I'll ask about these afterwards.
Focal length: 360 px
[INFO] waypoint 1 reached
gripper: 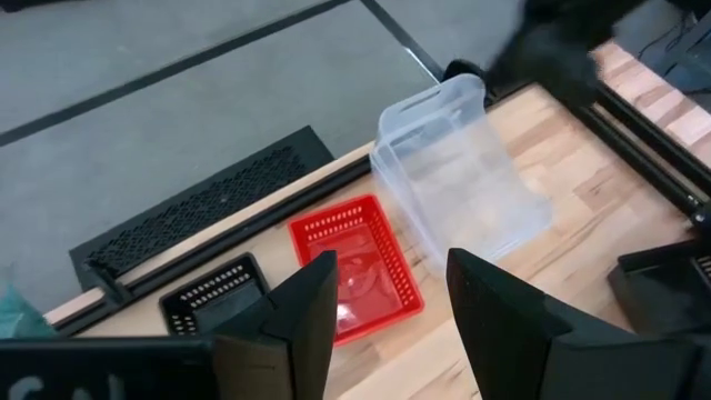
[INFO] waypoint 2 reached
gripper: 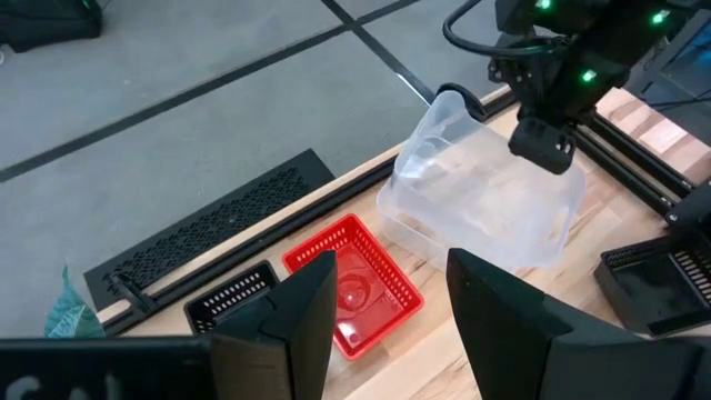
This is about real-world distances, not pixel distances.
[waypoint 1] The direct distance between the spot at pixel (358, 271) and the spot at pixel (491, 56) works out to 67.0 inches.
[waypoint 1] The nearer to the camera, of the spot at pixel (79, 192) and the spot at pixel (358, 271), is the spot at pixel (358, 271).
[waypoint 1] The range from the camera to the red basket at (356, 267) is 18.4 inches.
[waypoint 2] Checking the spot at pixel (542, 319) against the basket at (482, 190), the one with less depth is the spot at pixel (542, 319).
